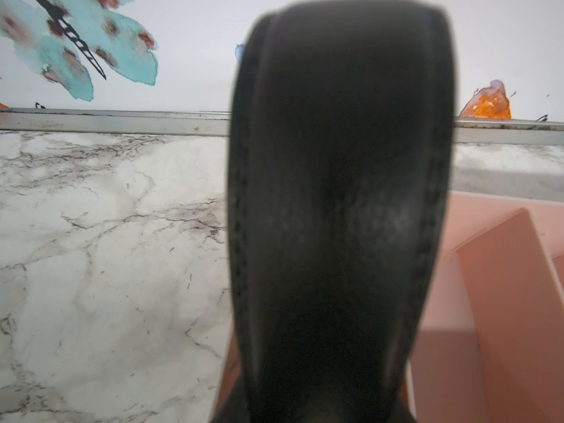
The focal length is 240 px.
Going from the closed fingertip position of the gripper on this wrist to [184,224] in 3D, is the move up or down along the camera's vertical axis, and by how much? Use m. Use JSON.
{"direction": "up", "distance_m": 0.042}

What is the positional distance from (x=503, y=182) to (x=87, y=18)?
379mm

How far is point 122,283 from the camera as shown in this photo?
0.17 m

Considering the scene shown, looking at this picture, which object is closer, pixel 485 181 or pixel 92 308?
pixel 92 308

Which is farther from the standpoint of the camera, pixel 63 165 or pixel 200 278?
pixel 63 165

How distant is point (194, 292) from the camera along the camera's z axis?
0.17m

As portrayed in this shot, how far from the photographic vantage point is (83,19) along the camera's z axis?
212mm

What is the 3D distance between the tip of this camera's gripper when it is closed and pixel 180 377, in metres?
0.10

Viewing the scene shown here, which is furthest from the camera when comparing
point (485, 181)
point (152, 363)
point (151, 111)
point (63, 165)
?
point (151, 111)

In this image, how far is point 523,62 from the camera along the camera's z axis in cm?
20.0

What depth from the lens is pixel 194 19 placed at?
8.08 inches

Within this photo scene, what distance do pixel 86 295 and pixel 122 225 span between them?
0.05 m

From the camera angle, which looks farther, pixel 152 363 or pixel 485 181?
pixel 485 181

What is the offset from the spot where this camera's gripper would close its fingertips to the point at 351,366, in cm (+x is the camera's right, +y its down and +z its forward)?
(0.5, -2.2, -4.6)

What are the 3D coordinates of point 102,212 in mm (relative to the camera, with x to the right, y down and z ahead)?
(-139, 1, 200)

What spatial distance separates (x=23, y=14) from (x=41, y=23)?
0.035ft

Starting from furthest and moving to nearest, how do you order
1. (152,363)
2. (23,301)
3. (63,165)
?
(63,165), (23,301), (152,363)

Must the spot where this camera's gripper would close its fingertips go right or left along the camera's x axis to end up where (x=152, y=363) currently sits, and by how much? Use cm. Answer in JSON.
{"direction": "left", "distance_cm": 8.8}

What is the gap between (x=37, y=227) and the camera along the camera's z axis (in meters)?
0.20

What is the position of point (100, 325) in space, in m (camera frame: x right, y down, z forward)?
(-0.116, 0.069, 0.164)

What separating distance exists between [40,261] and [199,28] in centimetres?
20.6

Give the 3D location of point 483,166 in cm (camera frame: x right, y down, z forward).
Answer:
(19.0, -4.0, 20.6)

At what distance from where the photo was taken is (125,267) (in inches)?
7.07

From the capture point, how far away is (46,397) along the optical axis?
0.488ft

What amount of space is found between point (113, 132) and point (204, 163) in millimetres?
96

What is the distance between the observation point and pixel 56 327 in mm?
165

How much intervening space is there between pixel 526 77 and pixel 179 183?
33.8 cm
